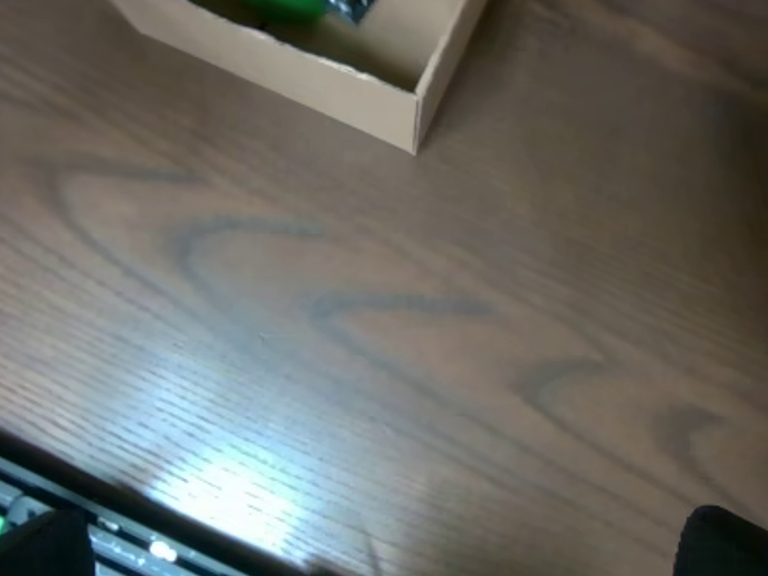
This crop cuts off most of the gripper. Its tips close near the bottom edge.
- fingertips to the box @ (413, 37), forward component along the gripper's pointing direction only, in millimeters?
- Estimated 347 millimeters.
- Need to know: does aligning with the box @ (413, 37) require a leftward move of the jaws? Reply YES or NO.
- NO.
